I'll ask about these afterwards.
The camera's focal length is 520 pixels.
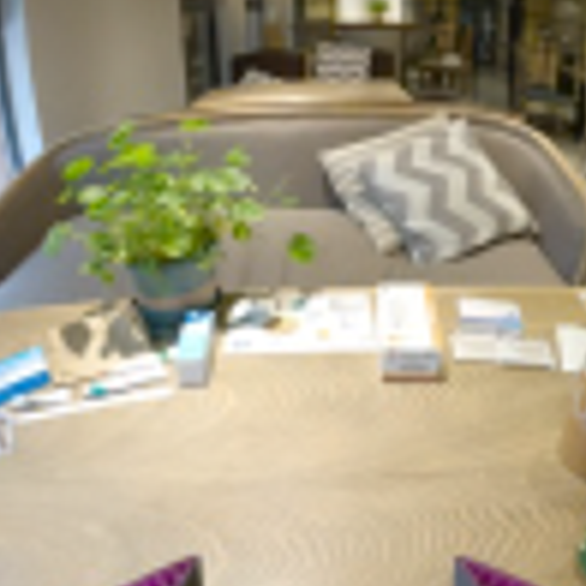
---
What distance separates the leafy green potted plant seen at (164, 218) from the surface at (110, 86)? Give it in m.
About 2.12 metres.
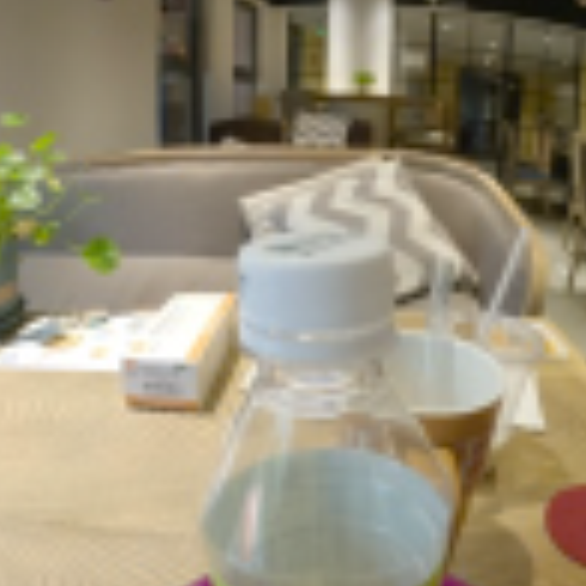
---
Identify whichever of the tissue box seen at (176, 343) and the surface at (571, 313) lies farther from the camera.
The surface at (571, 313).
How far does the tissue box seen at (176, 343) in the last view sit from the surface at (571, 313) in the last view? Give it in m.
About 2.70 metres.
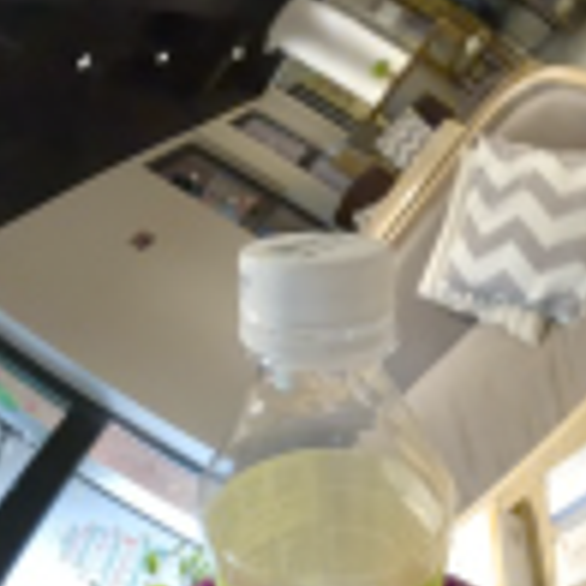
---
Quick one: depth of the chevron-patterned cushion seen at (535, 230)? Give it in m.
About 1.04 metres.
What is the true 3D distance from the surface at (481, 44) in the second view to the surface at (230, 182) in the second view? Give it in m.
About 5.49 metres.
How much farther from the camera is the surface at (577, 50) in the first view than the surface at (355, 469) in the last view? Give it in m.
5.29 metres.
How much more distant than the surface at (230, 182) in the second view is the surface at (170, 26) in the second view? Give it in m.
About 2.27 metres.
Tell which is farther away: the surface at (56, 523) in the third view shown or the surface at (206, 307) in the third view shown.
The surface at (206, 307) in the third view shown.
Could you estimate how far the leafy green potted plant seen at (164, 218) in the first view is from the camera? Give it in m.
About 0.68 metres.
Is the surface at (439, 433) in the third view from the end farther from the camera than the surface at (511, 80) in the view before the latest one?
No.
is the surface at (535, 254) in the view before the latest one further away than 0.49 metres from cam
Yes.
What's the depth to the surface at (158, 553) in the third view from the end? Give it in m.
About 0.44 metres.
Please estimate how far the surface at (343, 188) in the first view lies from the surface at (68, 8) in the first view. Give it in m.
About 1.54 metres.
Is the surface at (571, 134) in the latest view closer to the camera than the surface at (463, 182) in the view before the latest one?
Yes.
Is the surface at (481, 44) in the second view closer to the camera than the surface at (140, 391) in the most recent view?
No.
